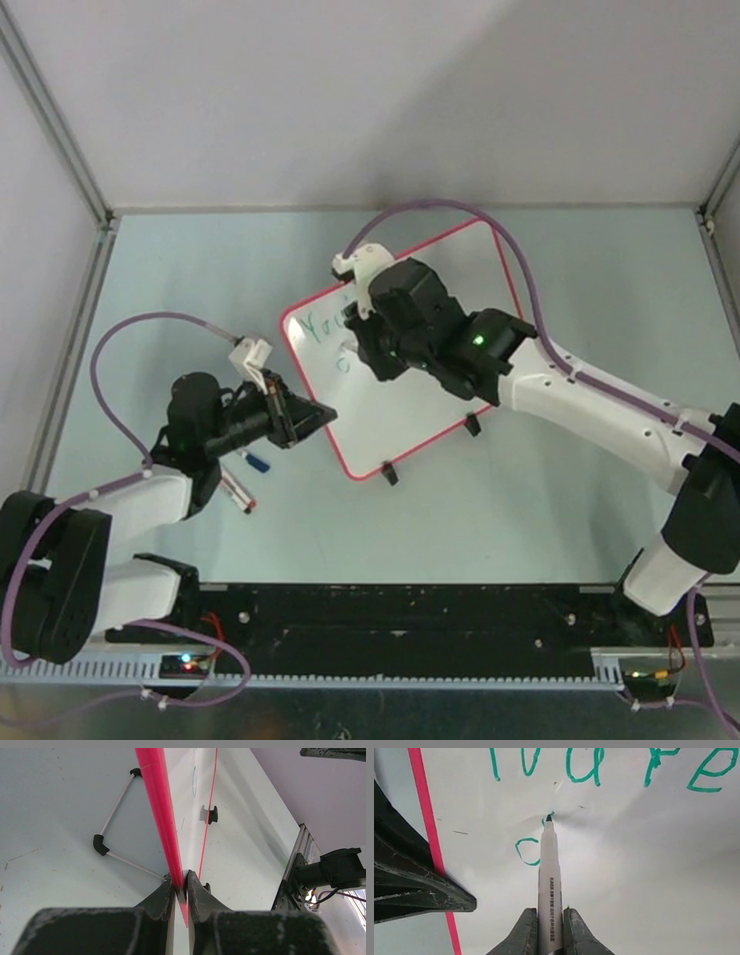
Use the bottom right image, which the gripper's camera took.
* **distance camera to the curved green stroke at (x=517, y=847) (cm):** 20.6
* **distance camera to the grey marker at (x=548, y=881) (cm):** 15.1
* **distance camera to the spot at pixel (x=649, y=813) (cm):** 17.7
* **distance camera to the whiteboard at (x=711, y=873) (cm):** 19.7
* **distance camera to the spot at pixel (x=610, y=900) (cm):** 22.5
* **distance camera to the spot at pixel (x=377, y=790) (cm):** 21.0
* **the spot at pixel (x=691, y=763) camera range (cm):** 15.7
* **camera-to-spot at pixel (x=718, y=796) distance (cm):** 16.6
